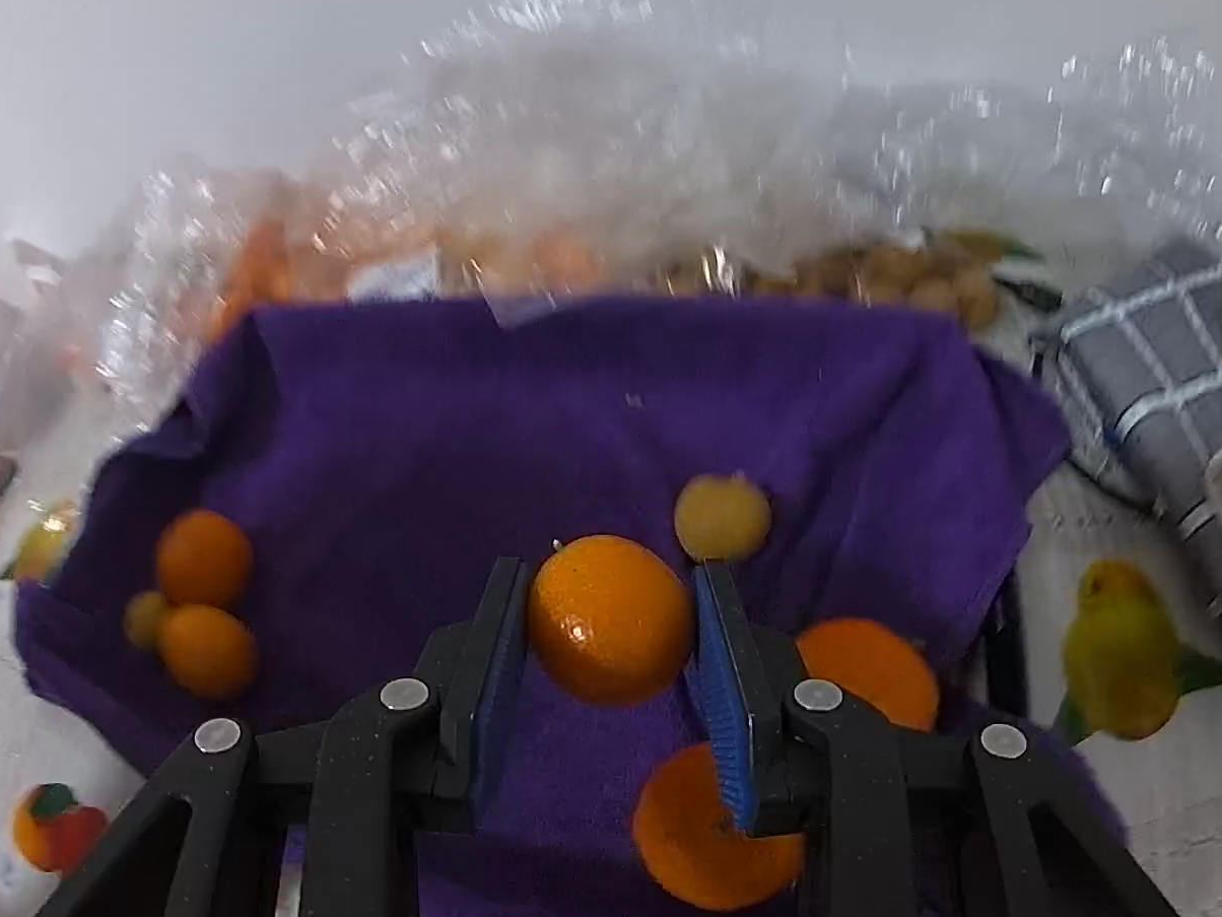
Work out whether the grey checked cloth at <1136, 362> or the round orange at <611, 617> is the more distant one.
grey checked cloth
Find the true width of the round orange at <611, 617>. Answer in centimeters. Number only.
2.8
